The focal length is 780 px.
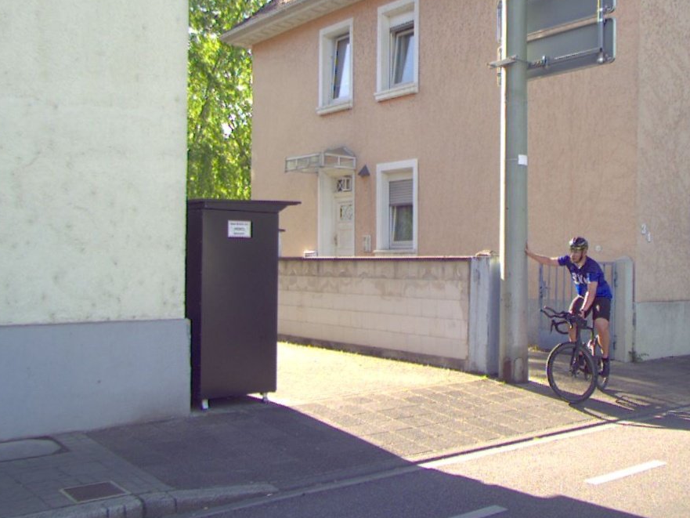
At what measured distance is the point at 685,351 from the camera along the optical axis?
12.6 meters

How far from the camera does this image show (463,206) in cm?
1490

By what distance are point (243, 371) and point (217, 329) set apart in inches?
19.3

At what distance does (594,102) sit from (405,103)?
4629 mm

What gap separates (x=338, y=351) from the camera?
11741 mm

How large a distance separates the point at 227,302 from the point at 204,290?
27 cm

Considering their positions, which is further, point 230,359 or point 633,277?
point 633,277

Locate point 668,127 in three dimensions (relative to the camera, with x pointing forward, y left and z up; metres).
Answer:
(12.40, -5.24, 2.05)

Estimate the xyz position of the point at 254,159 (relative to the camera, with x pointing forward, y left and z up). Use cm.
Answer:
(2112, 244, 257)

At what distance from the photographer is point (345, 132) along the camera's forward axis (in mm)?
17897

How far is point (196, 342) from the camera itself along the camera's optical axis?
7505 mm

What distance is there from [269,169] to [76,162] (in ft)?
45.5

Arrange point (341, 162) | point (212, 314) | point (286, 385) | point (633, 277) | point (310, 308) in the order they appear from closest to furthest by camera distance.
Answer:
point (212, 314) < point (286, 385) < point (633, 277) < point (310, 308) < point (341, 162)

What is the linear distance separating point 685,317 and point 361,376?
6.44 m

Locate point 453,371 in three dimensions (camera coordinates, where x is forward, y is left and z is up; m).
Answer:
(9.73, -1.38, -1.37)

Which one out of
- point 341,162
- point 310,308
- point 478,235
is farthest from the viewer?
point 341,162

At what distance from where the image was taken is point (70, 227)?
666cm

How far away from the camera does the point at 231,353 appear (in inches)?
298

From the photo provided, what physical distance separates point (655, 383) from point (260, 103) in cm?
1384

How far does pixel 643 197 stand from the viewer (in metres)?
12.0

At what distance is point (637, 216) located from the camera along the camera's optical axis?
11999mm

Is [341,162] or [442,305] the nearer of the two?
[442,305]

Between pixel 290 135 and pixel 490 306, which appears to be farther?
pixel 290 135
